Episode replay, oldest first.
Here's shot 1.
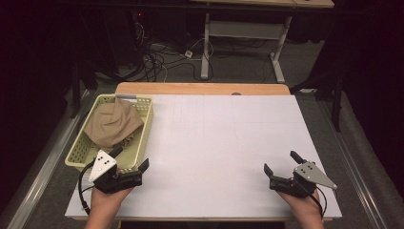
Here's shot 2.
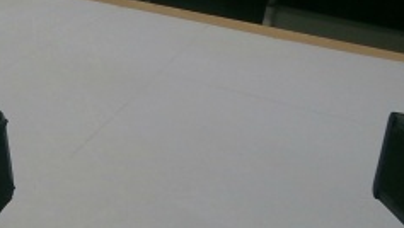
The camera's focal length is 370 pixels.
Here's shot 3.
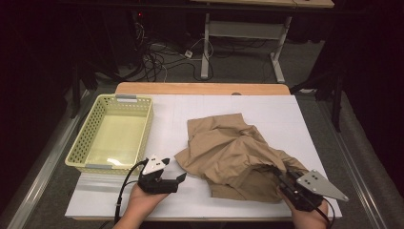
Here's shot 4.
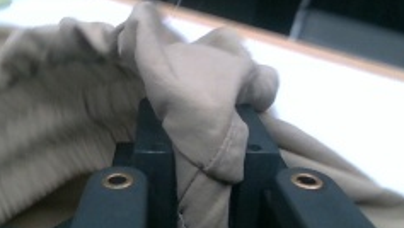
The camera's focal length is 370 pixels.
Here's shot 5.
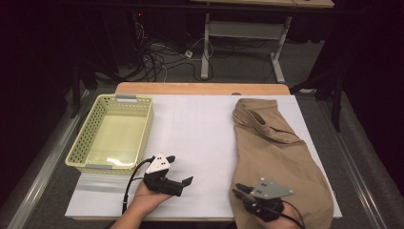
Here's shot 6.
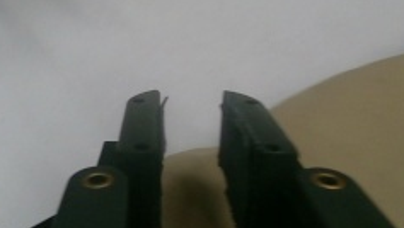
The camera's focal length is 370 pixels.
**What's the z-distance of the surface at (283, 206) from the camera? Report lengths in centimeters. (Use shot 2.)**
21.0 centimetres.

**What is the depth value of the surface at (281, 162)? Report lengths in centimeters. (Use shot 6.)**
7.9 centimetres or so.

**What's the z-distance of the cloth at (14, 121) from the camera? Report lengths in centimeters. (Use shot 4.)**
The depth is 13.4 centimetres.

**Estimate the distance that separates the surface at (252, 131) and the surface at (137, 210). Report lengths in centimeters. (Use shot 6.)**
Looks like 3.1 centimetres.

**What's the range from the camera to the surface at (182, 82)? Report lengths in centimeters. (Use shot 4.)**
Estimated at 8.9 centimetres.

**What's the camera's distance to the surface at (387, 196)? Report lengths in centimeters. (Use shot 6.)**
15.6 centimetres, roughly.

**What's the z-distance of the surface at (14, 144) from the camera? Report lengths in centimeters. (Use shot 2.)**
Close to 22.0 centimetres.

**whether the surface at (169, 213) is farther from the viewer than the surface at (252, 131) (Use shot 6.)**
yes

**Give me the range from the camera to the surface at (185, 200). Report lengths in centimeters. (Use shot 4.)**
I'd estimate 8.2 centimetres.

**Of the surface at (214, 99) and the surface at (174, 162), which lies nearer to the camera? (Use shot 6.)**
Should be the surface at (174, 162).

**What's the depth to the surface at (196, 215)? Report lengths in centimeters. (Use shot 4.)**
The surface at (196, 215) sits about 8.1 centimetres away.

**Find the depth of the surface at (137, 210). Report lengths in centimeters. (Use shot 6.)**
It's roughly 7.7 centimetres from the lens.

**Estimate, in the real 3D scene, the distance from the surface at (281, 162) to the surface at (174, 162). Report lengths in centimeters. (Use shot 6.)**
Approximately 6.6 centimetres.

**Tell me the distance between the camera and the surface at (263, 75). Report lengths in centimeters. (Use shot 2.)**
34.9 centimetres, roughly.

